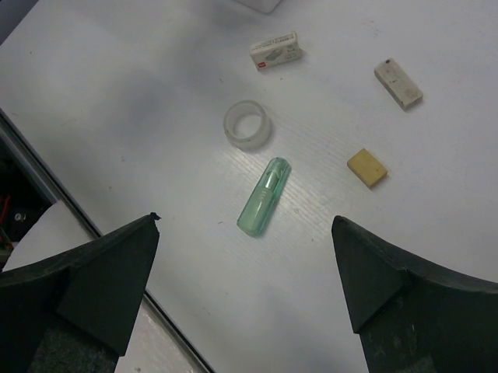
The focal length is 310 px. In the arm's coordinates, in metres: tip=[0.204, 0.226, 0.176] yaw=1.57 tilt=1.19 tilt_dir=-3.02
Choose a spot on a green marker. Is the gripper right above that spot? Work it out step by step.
Green marker: pixel (254, 217)
Where the gripper would land: (301, 251)
Error right in the image ≈ -0.043 m
Error up in the image ≈ 0.033 m
Image right, in the arm's axes = (cos(yaw), sin(yaw)) = (cos(1.57), sin(1.57)) = (0.001, 1.000)
Image up, in the arm's axes = (-sin(yaw), cos(yaw)) = (-1.000, 0.001)
Move = error right × image right + error up × image up = -0.043 × (0.001, 1.000) + 0.033 × (-1.000, 0.001) = (-0.033, -0.043) m
New position = tip + move = (0.204, 0.226) + (-0.033, -0.043) = (0.171, 0.183) m
Length of the move = √((-0.033)² + (-0.043)²) = 0.054 m
Lined up (within 0.02 m)? 0.054 ≥ 0.02, so no
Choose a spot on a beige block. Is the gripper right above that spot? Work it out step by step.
Beige block: pixel (370, 171)
Where the gripper would land: (301, 251)
Error right in the image ≈ 0.070 m
Error up in the image ≈ 0.070 m
Image right, in the arm's axes = (cos(yaw), sin(yaw)) = (cos(1.57), sin(1.57)) = (0.001, 1.000)
Image up, in the arm's axes = (-sin(yaw), cos(yaw)) = (-1.000, 0.001)
Move = error right × image right + error up × image up = 0.070 × (0.001, 1.000) + 0.070 × (-1.000, 0.001) = (-0.070, 0.070) m
New position = tip + move = (0.204, 0.226) + (-0.070, 0.070) = (0.134, 0.296) m
Length of the move = √((-0.070)² + 0.070²) = 0.099 m
Lined up (within 0.02 m)? 0.099 ≥ 0.02, so no
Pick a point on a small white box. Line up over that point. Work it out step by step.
Small white box: pixel (275, 50)
Where the gripper would land: (301, 251)
Error right in the image ≈ -0.015 m
Error up in the image ≈ 0.215 m
Image right, in the arm's axes = (cos(yaw), sin(yaw)) = (cos(1.57), sin(1.57)) = (0.001, 1.000)
Image up, in the arm's axes = (-sin(yaw), cos(yaw)) = (-1.000, 0.001)
Move = error right × image right + error up × image up = -0.015 × (0.001, 1.000) + 0.215 × (-1.000, 0.001) = (-0.215, -0.015) m
New position = tip + move = (0.204, 0.226) + (-0.215, -0.015) = (-0.011, 0.211) m
Length of the move = √((-0.215)² + (-0.015)²) = 0.216 m
Lined up already (within 0.02 m)? 0.216 ≥ 0.02, so no
